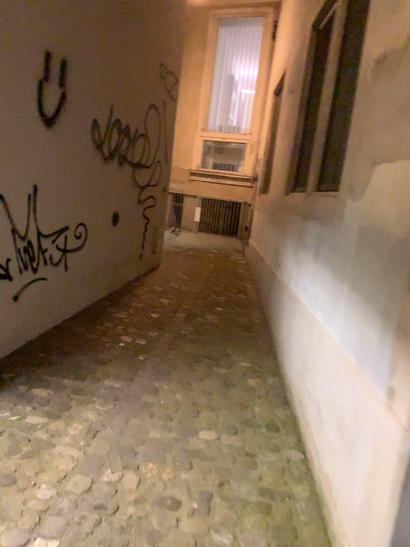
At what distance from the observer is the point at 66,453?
6.22ft

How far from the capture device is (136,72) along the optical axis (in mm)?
3715

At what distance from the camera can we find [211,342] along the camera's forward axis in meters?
3.27

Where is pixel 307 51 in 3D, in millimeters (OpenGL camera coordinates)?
(912, 1909, -3998)

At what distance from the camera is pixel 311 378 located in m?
2.19

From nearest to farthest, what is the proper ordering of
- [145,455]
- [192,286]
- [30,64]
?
[145,455], [30,64], [192,286]

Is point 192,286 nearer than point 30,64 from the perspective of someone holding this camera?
No

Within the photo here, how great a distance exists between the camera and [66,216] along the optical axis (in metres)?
3.03

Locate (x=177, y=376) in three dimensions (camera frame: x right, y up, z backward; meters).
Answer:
(-0.16, -0.64, -2.68)

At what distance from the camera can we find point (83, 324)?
323cm

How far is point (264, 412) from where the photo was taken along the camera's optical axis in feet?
7.86

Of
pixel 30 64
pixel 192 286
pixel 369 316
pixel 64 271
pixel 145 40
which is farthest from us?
pixel 192 286

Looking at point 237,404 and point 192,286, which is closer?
point 237,404

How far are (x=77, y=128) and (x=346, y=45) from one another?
1754 millimetres

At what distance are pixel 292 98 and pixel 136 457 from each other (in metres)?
3.60

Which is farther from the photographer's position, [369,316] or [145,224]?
[145,224]

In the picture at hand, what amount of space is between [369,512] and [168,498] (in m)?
0.76

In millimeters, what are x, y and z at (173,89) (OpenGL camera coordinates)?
(-318, 1805, -4598)

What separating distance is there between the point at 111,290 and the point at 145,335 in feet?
2.93

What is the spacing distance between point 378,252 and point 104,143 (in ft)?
7.91

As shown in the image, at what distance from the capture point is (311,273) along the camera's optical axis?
2.54 m

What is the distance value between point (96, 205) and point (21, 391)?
5.15 ft

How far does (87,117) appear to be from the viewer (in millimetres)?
3076
